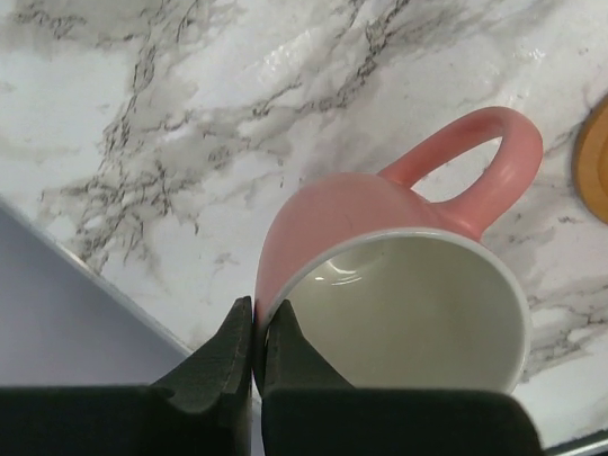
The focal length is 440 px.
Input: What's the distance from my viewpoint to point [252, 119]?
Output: around 248 mm
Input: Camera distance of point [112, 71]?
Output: around 246 mm
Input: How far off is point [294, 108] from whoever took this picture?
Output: around 242 mm
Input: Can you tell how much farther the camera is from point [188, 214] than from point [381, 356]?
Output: around 109 mm
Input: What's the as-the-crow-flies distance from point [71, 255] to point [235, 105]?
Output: around 177 mm
